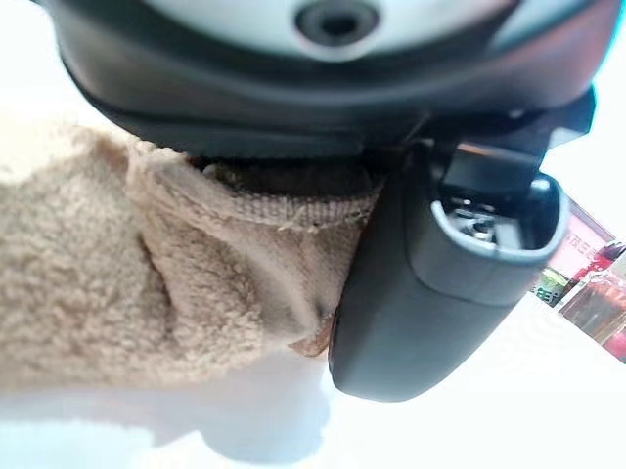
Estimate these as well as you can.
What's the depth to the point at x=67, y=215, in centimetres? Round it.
8 cm

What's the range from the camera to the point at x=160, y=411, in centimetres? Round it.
9 cm

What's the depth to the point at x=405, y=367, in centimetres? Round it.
8 cm

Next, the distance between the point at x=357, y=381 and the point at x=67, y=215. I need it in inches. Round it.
3 in

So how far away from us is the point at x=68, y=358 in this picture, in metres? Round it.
0.08 m

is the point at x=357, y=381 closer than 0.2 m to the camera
yes

